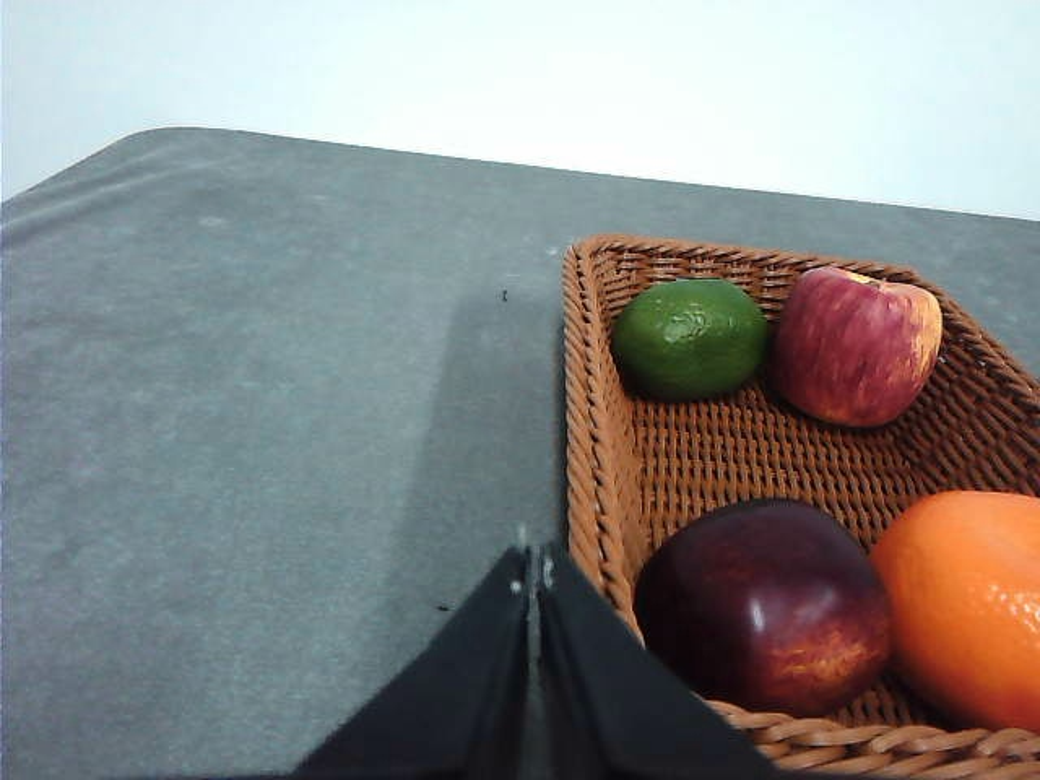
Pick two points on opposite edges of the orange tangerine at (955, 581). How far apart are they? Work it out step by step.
Physical size ≈ 6.7 cm
Edges: (955, 491), (955, 714)
Apparent size = 714 - 491 = 223 px
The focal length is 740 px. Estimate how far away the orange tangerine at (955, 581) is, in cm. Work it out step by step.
Distance = focal length * physical size / apparent size = 740 * 6.7 / 223 = 22.2 cm
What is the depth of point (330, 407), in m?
0.352
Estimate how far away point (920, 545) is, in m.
0.222
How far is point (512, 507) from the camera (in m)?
0.307
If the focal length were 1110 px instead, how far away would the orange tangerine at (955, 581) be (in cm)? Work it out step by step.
Distance = focal length * physical size / apparent size = 1110 * 6.7 / 223 = 33.3 cm
